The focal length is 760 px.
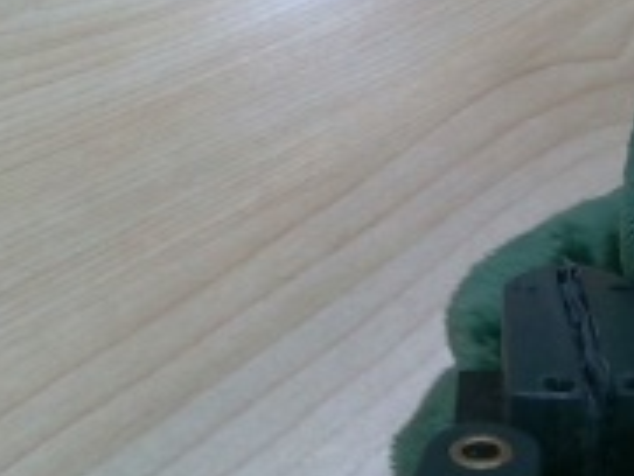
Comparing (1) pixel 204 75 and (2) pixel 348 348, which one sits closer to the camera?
(2) pixel 348 348

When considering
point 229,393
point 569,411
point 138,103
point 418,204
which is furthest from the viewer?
point 138,103

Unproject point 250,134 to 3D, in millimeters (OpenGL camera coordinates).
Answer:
(-16, 26, -208)

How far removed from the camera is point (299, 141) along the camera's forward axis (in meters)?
0.21

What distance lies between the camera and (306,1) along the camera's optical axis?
0.768 feet

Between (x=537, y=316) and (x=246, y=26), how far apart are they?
16.4cm

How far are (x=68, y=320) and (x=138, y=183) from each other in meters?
0.04

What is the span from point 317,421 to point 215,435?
0.068 ft

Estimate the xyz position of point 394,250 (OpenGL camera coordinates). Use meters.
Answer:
(0.019, -0.003, -0.186)

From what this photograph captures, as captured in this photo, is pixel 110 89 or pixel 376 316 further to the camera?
pixel 110 89

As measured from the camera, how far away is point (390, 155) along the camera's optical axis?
20.2 cm

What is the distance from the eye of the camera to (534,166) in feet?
0.65

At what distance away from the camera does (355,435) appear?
16.2 centimetres

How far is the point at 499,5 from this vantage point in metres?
0.23

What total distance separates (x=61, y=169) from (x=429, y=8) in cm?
11.1

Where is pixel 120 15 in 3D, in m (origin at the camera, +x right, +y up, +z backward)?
(-0.052, 0.061, -0.233)

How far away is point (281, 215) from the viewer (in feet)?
0.64

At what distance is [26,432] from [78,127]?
0.262ft

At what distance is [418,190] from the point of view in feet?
0.64

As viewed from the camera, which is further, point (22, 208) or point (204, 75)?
point (204, 75)

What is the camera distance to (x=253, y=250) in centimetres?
18.9

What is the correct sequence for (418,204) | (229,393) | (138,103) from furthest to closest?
(138,103), (418,204), (229,393)

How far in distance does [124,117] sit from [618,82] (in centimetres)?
13.6
